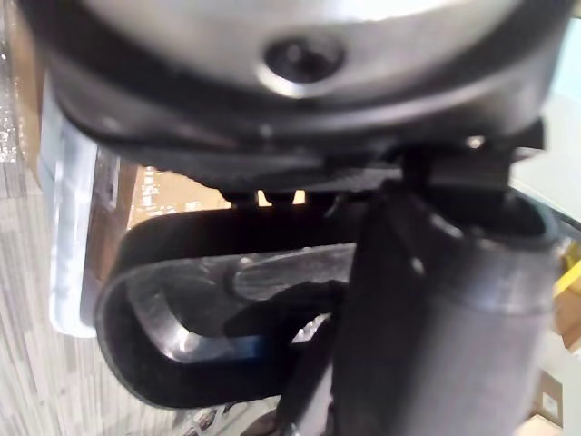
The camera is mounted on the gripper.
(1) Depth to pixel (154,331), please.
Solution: About 162 mm from the camera.
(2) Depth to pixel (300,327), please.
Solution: About 182 mm from the camera.
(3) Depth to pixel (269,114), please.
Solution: About 50 mm from the camera.
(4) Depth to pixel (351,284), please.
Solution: About 68 mm from the camera.
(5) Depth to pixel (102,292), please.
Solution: About 103 mm from the camera.
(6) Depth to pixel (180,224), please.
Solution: About 108 mm from the camera.
